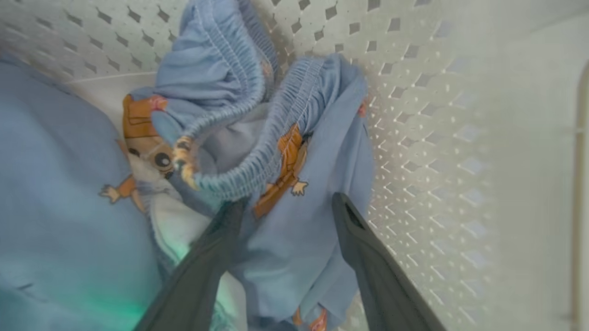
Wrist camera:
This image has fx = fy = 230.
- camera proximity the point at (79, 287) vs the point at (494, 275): the point at (79, 287)
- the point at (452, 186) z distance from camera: 187mm
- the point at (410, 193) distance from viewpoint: 182mm
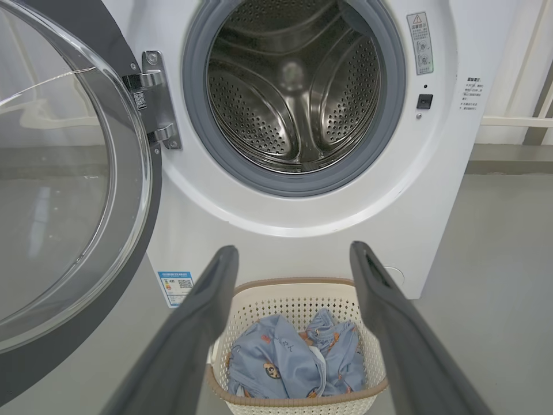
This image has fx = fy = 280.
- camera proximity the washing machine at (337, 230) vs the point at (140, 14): the point at (140, 14)
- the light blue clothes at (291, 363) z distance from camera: 467mm
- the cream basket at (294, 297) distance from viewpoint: 567mm
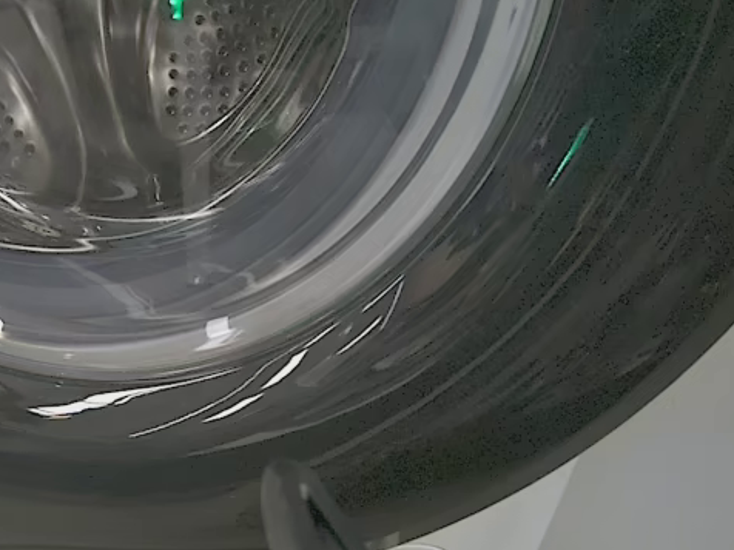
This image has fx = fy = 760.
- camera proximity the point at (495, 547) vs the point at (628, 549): the point at (495, 547)
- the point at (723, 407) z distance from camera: 924mm
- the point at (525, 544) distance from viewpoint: 531mm
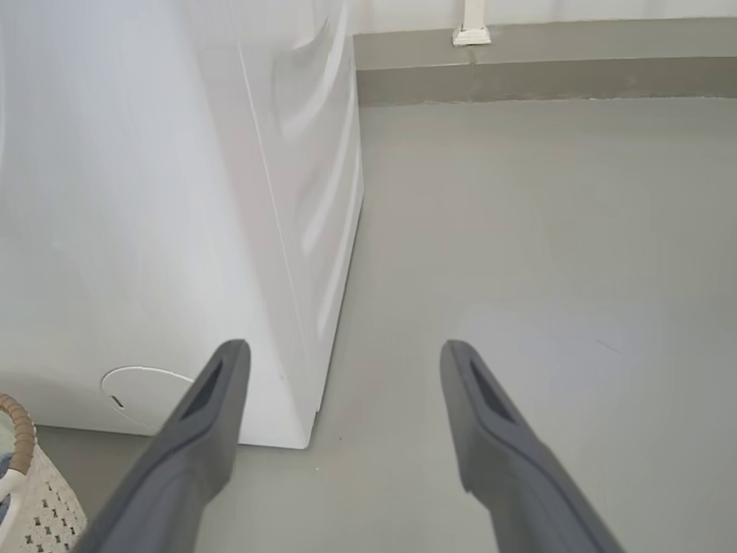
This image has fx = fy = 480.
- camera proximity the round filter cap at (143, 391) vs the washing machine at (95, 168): the washing machine
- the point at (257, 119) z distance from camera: 241mm
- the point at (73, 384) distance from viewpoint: 359mm
